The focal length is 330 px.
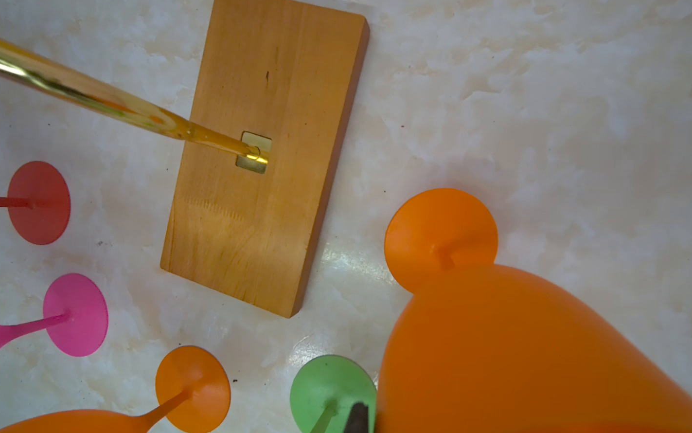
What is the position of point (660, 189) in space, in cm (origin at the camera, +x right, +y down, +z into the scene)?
(20.9, -1.6, 20.1)

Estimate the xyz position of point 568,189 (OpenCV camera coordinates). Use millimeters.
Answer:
(155, -17, 216)

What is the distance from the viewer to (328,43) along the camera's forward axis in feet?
0.789

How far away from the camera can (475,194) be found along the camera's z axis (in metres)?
0.232

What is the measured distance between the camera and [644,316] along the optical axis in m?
0.202

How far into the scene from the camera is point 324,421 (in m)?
0.236

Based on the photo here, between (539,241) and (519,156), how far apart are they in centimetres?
5.8

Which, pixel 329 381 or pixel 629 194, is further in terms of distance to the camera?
pixel 329 381

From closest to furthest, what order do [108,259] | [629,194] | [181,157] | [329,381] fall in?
[629,194], [329,381], [181,157], [108,259]

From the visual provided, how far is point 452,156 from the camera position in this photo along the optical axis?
237 millimetres

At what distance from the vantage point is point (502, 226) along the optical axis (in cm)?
22.7

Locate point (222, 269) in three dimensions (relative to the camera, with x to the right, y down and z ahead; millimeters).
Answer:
(-96, 40, 264)

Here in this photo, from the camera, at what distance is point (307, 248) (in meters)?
0.245

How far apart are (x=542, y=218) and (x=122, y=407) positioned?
15.77 inches

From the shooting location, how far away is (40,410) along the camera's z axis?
1.128ft

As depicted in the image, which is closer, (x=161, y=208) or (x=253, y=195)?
(x=253, y=195)

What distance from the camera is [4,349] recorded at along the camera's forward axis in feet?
1.166

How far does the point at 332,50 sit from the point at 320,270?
15.3cm

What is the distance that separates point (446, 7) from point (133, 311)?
1.169ft

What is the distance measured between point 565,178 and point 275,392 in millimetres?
275

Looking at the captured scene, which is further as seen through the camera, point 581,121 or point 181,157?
point 181,157

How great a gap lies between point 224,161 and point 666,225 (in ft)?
1.033

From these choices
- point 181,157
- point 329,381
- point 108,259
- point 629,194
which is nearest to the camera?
point 629,194
